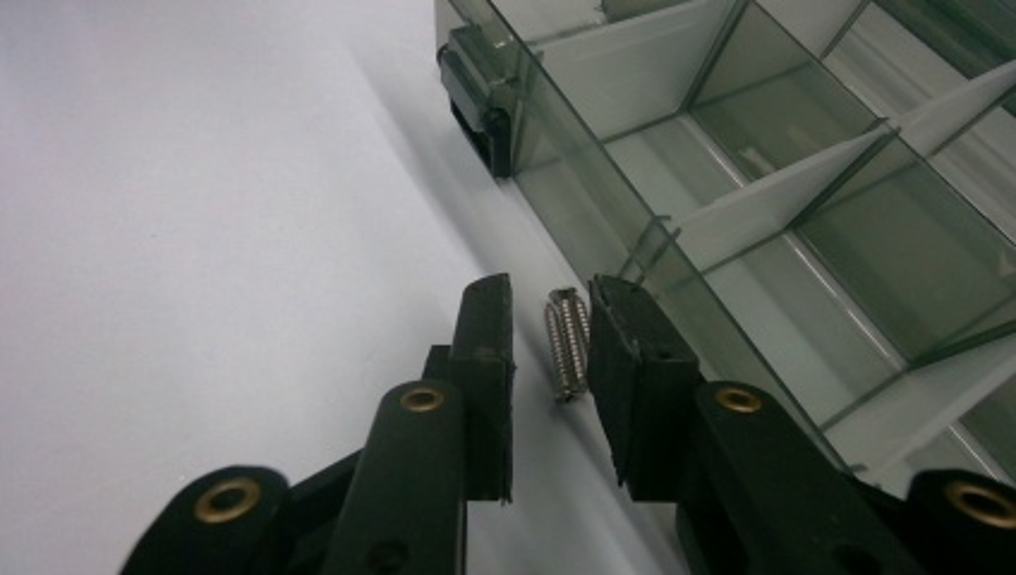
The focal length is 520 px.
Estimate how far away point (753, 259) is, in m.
0.140
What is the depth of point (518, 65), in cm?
11.0
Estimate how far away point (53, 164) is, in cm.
13.2
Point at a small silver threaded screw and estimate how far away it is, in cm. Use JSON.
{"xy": [569, 339], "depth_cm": 11.9}
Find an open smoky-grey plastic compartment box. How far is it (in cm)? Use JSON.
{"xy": [767, 190], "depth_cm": 10.2}
